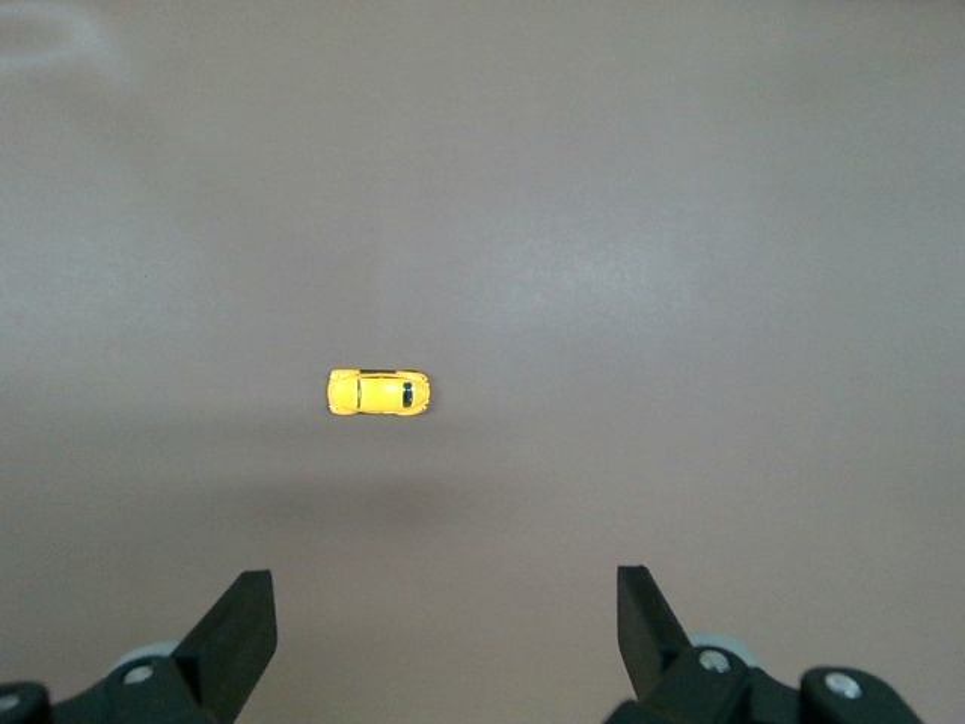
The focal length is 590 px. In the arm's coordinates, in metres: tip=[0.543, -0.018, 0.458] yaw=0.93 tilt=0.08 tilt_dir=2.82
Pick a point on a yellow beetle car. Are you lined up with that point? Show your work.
Yellow beetle car: pixel (356, 391)
Going straight down, the gripper lands at: (483, 404)
Error right in the picture ≈ -0.126 m
Error up in the picture ≈ 0.018 m
Picture right, in the arm's axes = (cos(yaw), sin(yaw)) = (cos(0.93), sin(0.93)) = (0.598, 0.802)
Picture up, in the arm's axes = (-sin(yaw), cos(yaw)) = (-0.802, 0.598)
Move = error right × picture right + error up × picture up = -0.126 × (0.598, 0.802) + 0.018 × (-0.802, 0.598) = (-0.090, -0.090) m
New position = tip + move = (0.543, -0.018) + (-0.090, -0.090) = (0.453, -0.108) m
Distance to move = √((-0.090)² + (-0.090)²) = 0.127 m
Lined up (within 0.02 m)? 0.127 ≥ 0.02, so no
